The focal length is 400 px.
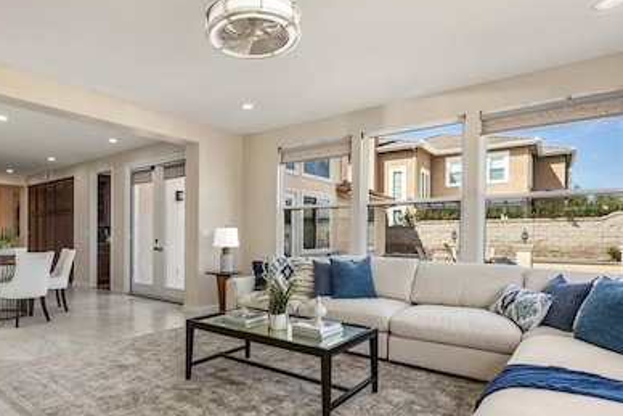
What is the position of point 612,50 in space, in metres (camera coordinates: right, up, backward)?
(2.39, 1.25, -4.04)

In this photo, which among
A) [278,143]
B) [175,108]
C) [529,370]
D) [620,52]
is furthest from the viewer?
[278,143]

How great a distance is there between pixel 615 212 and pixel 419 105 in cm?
204

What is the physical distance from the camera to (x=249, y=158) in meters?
6.28

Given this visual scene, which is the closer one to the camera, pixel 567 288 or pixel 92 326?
pixel 567 288

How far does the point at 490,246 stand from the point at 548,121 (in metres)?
1.27

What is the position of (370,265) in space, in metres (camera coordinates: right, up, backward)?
(0.56, -0.64, -4.43)

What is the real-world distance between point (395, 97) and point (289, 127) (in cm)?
159

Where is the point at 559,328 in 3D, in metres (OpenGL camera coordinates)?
(1.69, -0.88, -3.17)

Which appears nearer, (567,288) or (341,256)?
(567,288)

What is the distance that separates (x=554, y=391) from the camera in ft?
6.08

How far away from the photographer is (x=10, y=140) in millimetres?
6020

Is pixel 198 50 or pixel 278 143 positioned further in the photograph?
pixel 278 143

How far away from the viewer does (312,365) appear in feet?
11.0

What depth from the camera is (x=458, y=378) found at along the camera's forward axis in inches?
129

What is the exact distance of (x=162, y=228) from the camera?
6.52 m

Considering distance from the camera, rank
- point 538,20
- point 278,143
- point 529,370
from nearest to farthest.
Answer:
point 529,370 → point 538,20 → point 278,143

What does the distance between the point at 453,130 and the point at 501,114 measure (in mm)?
469

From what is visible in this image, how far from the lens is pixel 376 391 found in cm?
287

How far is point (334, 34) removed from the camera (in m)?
3.35

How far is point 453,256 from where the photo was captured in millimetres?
4745

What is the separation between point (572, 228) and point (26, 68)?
5.30 metres

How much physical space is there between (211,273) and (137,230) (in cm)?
241
